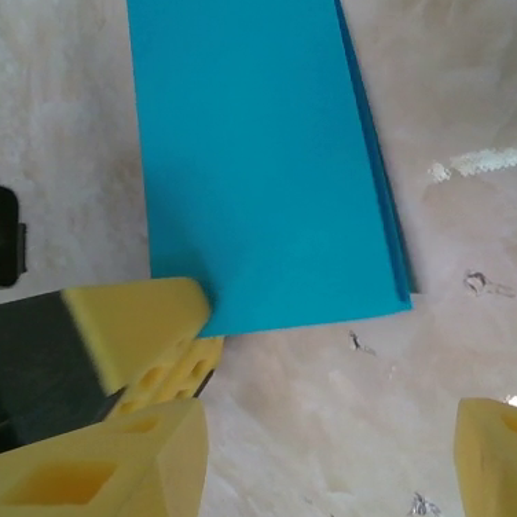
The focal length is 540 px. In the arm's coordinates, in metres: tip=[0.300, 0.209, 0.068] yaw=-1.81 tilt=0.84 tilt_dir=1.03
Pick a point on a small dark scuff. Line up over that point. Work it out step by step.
Small dark scuff: pixel (476, 281)
Where the gripper would land: (506, 325)
Offset right in the picture ≈ -0.009 m
Offset up in the picture ≈ 0.009 m
Picture right, in the arm's axes = (cos(yaw), sin(yaw)) = (cos(-1.81), sin(-1.81)) = (-0.237, -0.972)
Picture up, in the arm's axes = (-sin(yaw), cos(yaw)) = (0.972, -0.237)
Move = offset right * picture right + offset up * picture up = -0.009 * (-0.237, -0.972) + 0.009 * (0.972, -0.237) = (0.011, 0.007) m
Goal = tip + move = (0.300, 0.209) + (0.011, 0.007) = (0.311, 0.216) m
Length of the move = sqrt(0.011^2 + 0.007^2) = 0.013 m
Already lined up (within 0.02 m)? 0.013 < 0.02, so yes
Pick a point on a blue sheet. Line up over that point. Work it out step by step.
Blue sheet: pixel (268, 198)
Where the gripper would land: (506, 325)
Offset right in the picture ≈ -0.081 m
Offset up in the picture ≈ 0.023 m
Picture right, in the arm's axes = (cos(yaw), sin(yaw)) = (cos(-1.81), sin(-1.81)) = (-0.237, -0.972)
Picture up, in the arm's axes = (-sin(yaw), cos(yaw)) = (0.972, -0.237)
Move = offset right * picture right + offset up * picture up = -0.081 * (-0.237, -0.972) + 0.023 * (0.972, -0.237) = (0.042, 0.073) m
Goal = tip + move = (0.300, 0.209) + (0.042, 0.073) = (0.342, 0.282) m
Length of the move = sqrt(0.042^2 + 0.073^2) = 0.084 m
Already lined up (within 0.02 m)? 0.084 >= 0.02, so no
